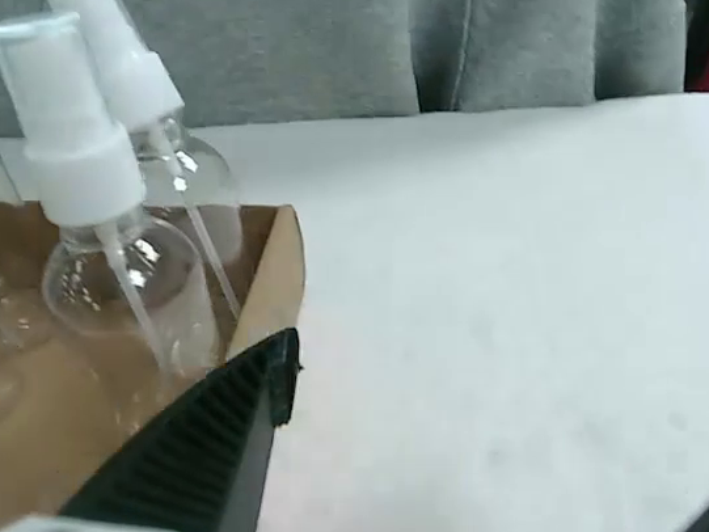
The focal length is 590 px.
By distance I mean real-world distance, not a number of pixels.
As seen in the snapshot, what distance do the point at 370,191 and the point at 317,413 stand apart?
0.195 metres

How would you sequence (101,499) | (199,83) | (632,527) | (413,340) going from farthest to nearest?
(199,83)
(413,340)
(632,527)
(101,499)

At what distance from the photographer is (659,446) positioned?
243 mm

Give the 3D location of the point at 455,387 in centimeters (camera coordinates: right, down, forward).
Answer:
(4.6, 5.5, 26.9)

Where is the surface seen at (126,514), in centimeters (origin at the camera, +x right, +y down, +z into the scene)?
(-3.1, 3.4, 8.0)

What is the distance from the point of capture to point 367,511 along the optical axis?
0.219 m

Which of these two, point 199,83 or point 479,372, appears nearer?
point 479,372

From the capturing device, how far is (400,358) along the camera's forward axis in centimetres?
28.6

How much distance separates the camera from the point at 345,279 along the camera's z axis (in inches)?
13.42

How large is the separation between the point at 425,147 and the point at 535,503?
297mm

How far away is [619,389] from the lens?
269 mm

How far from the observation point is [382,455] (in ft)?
0.780

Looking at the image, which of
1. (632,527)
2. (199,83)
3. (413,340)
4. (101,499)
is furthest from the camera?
(199,83)

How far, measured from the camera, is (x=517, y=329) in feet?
0.998

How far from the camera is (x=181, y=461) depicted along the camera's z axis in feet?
0.308

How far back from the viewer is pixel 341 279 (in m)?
0.341

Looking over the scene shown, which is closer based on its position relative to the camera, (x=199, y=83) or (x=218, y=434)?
(x=218, y=434)

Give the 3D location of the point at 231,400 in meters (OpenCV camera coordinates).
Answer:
(-0.024, 0.026, 0.112)

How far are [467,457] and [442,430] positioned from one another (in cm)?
1.6

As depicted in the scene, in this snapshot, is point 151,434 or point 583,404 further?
point 583,404

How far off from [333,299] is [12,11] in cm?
30.6

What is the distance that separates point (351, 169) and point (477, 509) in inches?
10.71

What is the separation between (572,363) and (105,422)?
21.8 cm
